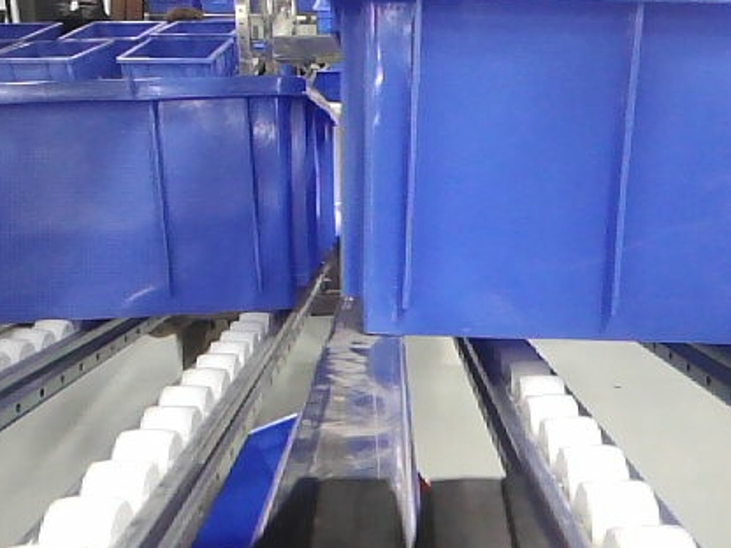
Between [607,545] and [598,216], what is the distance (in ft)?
0.609

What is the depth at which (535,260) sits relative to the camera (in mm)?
427

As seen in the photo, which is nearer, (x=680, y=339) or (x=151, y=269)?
(x=680, y=339)

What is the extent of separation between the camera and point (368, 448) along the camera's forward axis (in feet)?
0.999

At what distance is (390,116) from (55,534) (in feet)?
0.737

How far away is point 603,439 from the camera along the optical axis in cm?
37.7

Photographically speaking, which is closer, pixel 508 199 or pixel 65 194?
pixel 508 199

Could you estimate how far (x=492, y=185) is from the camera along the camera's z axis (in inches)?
16.36

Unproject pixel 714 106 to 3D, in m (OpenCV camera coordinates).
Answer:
(0.165, -0.079, 0.407)

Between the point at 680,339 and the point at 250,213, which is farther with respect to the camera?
the point at 250,213

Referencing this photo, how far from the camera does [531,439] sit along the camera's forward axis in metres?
0.387

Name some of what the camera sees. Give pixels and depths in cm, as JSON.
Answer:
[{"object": "blue bin", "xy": [656, 151], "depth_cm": 41.2}]

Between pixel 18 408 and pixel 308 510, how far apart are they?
480 millimetres

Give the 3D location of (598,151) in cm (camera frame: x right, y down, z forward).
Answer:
(11.1, -5.8, 41.3)

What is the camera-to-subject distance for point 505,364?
478 mm

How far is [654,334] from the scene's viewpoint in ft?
1.429

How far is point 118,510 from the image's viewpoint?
0.323m
